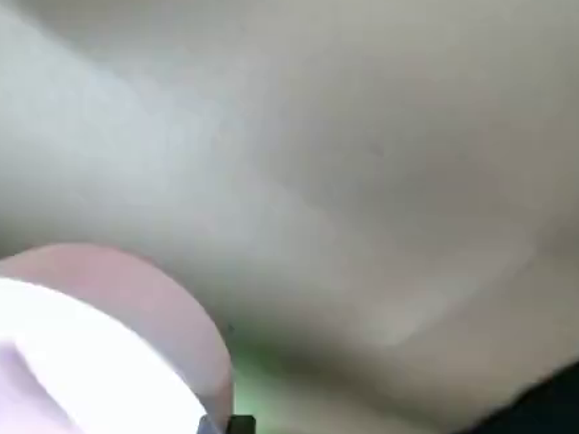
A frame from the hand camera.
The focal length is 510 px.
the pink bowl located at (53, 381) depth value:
0.191 metres
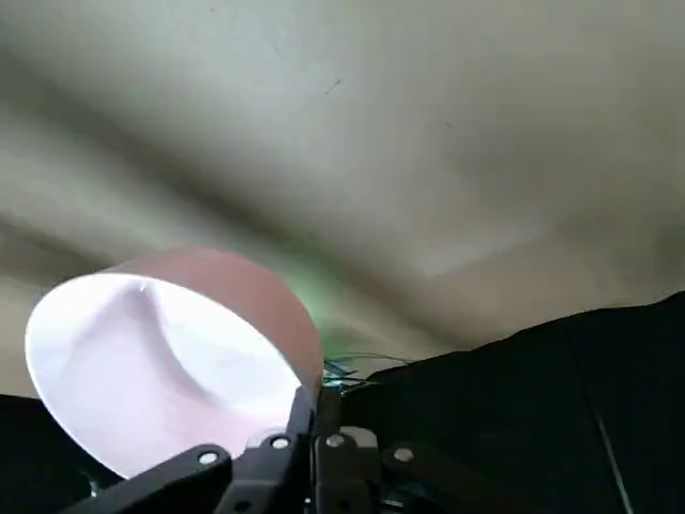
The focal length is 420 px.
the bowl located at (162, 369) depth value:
0.200 metres
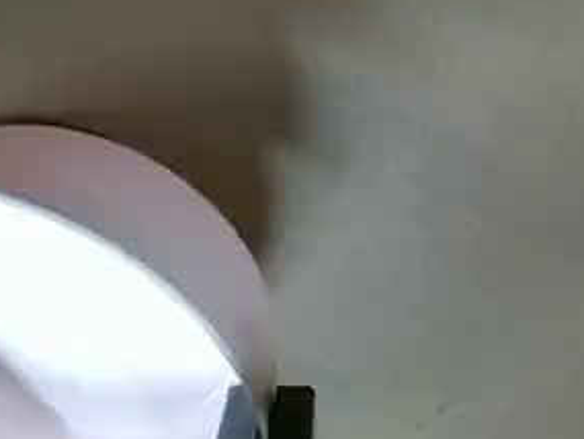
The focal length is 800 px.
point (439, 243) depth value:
0.200 metres
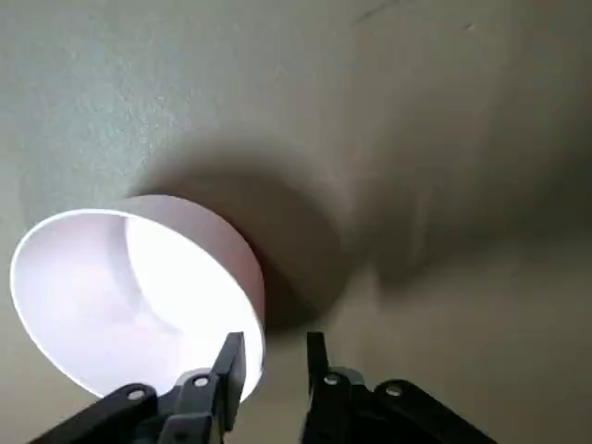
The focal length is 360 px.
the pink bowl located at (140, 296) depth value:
0.205 metres
